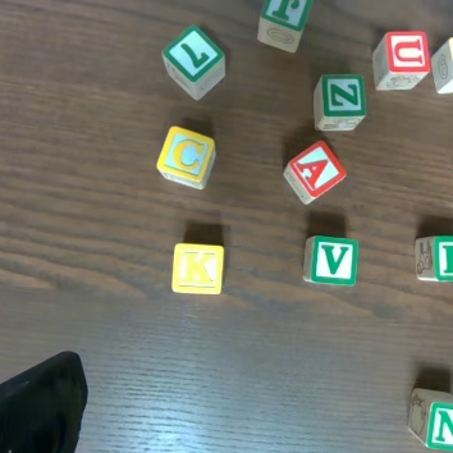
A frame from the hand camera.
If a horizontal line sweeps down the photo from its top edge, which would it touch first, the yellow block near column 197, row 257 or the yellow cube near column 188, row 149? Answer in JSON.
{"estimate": "the yellow cube"}
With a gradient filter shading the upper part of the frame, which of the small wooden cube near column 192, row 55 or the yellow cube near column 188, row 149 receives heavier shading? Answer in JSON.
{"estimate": "the small wooden cube"}
